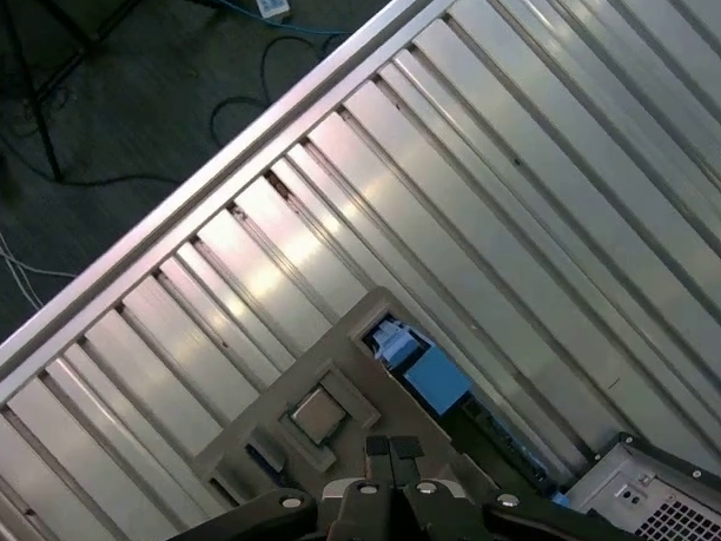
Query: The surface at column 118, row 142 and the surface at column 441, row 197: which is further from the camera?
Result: the surface at column 118, row 142
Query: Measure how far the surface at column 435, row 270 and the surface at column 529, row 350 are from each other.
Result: around 10.2 centimeters
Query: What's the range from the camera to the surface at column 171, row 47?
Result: around 122.1 centimeters
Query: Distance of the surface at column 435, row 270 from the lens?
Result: around 38.3 centimeters
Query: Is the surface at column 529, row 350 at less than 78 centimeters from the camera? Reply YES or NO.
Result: YES
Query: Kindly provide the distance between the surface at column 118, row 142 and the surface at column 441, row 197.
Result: around 110.5 centimeters
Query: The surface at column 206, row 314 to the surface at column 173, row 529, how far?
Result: around 17.2 centimeters
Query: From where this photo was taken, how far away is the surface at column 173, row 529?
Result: around 36.2 centimeters
